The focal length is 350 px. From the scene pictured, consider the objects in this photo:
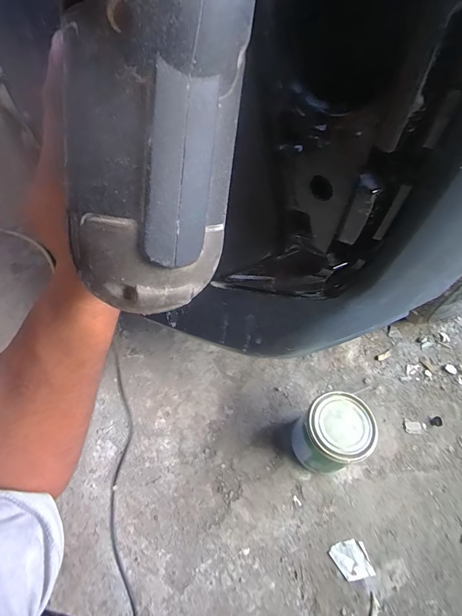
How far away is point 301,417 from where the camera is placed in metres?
0.657

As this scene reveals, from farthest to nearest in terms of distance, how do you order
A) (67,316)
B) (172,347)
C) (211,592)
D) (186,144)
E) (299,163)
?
(172,347)
(211,592)
(299,163)
(67,316)
(186,144)

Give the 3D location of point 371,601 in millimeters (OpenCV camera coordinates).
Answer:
(224, 467, 559)

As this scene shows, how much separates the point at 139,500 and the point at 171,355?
0.262 m

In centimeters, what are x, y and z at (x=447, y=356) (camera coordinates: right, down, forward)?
(47.4, 10.5, 76.7)

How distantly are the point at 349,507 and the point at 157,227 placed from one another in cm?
64.8

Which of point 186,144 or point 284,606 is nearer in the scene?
point 186,144

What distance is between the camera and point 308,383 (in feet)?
2.324

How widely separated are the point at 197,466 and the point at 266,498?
0.130 m

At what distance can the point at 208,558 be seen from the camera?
0.558 m

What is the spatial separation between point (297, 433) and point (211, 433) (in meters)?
0.154

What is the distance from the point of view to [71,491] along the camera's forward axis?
596 mm

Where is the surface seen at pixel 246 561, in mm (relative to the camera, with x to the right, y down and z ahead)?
(25, 403, 560)

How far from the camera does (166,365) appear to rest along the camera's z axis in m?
0.707

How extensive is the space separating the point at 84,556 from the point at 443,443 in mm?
653

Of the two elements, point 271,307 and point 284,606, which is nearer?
point 271,307

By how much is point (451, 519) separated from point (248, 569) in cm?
37.0

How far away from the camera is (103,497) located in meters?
0.589

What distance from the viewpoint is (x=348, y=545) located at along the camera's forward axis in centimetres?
58.1

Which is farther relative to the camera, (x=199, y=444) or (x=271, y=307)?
(x=199, y=444)

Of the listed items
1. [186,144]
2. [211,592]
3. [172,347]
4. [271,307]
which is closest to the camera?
[186,144]

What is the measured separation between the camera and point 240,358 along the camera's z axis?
0.716 metres

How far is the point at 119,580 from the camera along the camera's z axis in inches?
20.81
